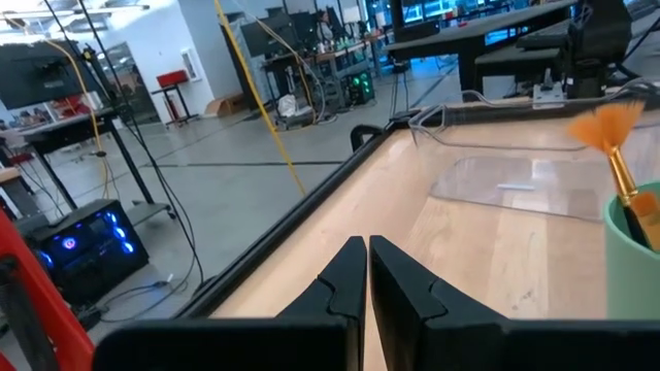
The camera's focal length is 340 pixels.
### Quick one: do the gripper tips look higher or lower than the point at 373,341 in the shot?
Higher.

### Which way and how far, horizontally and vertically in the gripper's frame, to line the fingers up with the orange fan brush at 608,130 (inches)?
5.2 in to the right, 1.0 in up.

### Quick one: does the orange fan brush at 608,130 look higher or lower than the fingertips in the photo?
Higher.

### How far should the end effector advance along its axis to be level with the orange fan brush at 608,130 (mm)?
About 75 mm.

